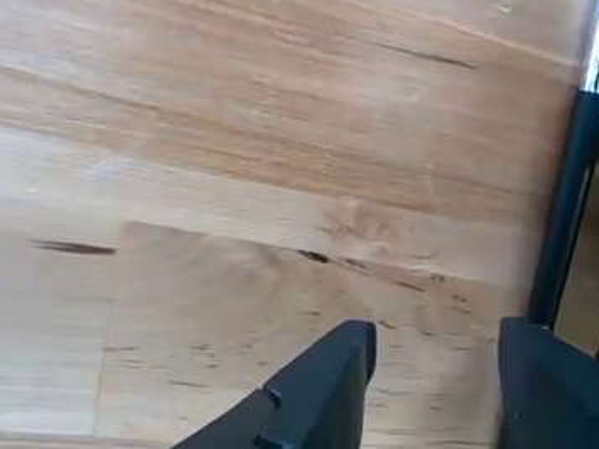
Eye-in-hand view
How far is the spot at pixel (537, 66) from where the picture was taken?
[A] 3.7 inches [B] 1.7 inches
A
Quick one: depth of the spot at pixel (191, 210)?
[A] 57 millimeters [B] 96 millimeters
B
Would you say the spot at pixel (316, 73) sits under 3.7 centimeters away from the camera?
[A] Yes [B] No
B
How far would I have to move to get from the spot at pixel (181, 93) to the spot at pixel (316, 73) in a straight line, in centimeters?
2.2 centimeters
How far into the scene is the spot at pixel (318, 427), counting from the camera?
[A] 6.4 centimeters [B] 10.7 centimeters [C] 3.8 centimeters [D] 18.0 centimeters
A
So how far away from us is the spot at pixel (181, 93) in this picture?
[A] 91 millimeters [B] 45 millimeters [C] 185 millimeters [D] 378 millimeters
A
